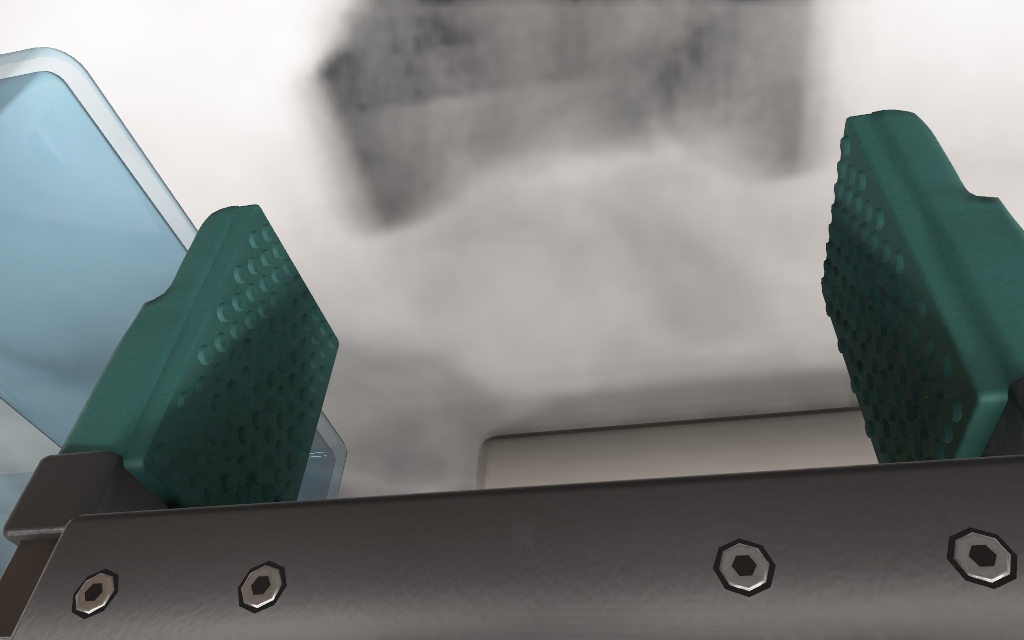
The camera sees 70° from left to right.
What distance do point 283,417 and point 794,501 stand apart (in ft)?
0.292

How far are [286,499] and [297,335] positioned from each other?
29 millimetres

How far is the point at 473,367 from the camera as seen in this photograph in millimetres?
197

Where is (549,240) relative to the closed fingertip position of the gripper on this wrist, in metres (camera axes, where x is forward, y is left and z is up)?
(0.031, -0.002, 0.005)

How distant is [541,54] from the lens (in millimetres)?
130

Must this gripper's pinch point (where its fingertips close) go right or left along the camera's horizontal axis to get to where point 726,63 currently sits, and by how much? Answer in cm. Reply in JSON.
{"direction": "right", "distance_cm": 3.1}

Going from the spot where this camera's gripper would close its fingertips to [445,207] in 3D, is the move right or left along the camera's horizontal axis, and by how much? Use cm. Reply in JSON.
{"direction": "left", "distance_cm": 2.1}

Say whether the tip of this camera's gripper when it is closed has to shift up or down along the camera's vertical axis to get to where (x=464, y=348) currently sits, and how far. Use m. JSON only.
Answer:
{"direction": "down", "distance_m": 0.020}

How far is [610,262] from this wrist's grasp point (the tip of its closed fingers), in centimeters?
3.9

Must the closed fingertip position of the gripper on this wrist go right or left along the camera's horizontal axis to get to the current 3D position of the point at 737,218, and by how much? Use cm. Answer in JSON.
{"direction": "right", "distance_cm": 4.1}

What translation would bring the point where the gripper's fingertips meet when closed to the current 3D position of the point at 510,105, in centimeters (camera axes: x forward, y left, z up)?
(0.7, 0.7, 2.8)

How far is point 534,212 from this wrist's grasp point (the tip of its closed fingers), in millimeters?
28

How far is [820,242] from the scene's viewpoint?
0.159 metres

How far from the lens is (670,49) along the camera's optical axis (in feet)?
0.420

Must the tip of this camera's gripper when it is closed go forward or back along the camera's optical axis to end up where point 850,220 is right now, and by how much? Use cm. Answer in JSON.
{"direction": "back", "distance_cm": 2.2}

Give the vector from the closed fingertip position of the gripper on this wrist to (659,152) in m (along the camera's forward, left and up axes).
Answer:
(0.013, -0.022, 0.020)

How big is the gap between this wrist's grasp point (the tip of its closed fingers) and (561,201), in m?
0.026

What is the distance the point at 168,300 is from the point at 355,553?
6.2 centimetres

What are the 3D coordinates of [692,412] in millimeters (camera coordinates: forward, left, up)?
(207, -51, -26)

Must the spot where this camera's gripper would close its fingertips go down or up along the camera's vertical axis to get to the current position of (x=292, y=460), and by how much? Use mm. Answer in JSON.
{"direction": "down", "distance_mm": 37}
